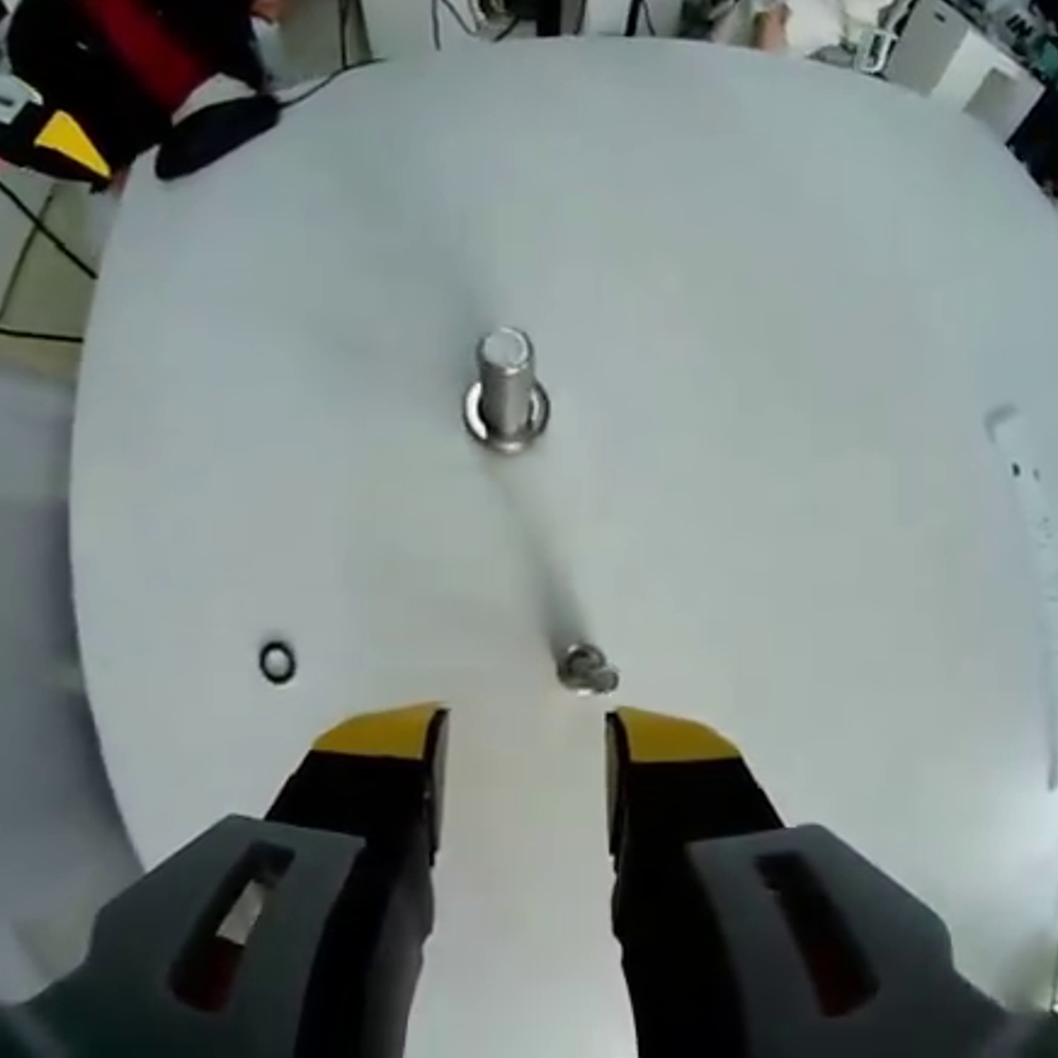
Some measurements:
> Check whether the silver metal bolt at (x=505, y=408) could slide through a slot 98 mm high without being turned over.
yes
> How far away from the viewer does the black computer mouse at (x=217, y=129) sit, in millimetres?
~275 mm
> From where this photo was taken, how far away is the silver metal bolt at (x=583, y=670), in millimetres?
~185 mm
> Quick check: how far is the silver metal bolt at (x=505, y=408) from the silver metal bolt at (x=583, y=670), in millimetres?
~102 mm
